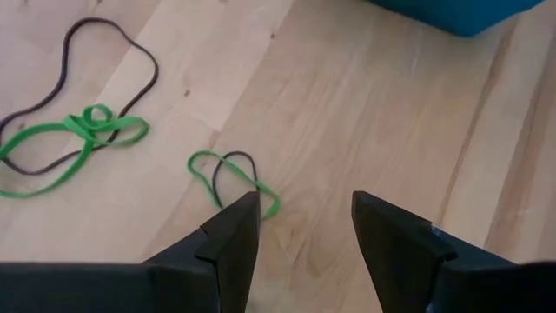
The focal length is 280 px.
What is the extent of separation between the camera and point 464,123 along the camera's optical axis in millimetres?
245

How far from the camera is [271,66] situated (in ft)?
0.75

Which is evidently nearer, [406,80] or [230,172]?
[230,172]

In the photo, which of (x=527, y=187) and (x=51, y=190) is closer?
(x=51, y=190)

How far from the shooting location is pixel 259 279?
0.20 m

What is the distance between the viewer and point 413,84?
0.802ft

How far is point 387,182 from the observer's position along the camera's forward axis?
0.749 ft

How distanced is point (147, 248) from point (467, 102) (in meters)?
0.29

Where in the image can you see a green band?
(228, 177)

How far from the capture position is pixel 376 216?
0.279 feet

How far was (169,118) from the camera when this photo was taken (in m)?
0.21

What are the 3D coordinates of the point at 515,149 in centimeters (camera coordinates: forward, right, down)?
(24.8, 21.0, -0.8)

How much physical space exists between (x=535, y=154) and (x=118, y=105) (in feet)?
1.17

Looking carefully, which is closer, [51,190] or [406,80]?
[51,190]

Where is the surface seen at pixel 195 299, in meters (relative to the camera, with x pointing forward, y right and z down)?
(0.048, -0.014, 0.024)

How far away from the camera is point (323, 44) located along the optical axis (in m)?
0.24

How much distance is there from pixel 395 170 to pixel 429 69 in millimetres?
98

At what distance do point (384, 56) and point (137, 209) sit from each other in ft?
0.77
